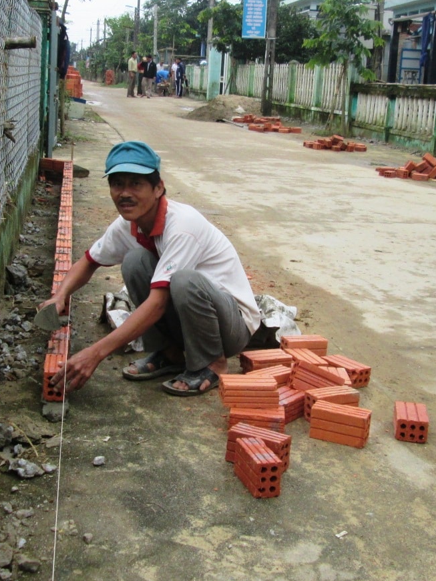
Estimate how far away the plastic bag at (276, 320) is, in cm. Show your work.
Endpoints: (265, 294), (278, 342)
True span ≈ 29.2 cm
Span in pixels = sqrt((278 - 265)^2 + (342 - 294)^2) = 50 px
Focal length ≈ 790 px
Depth = focal length * true span / span in pixels = 790 * 29.2 / 50 = 461.4 cm
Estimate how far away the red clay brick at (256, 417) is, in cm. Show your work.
Endpoints: (228, 416), (284, 419)
True span ≈ 24.0 cm
Span in pixels = sqrt((284 - 228)^2 + (419 - 416)^2) = 56 px
Depth = focal length * true span / span in pixels = 790 * 24.0 / 56 = 338.6 cm
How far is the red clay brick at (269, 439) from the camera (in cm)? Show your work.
Endpoints: (227, 441), (290, 449)
True span ≈ 25.1 cm
Span in pixels = sqrt((290 - 227)^2 + (449 - 441)^2) = 64 px
Depth = focal length * true span / span in pixels = 790 * 25.1 / 64 = 309.8 cm
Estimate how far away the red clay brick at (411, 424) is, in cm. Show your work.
Endpoints: (411, 402), (411, 442)
True span ≈ 17.3 cm
Span in pixels = 442 - 402 = 40 px
Depth = focal length * true span / span in pixels = 790 * 17.3 / 40 = 341.7 cm
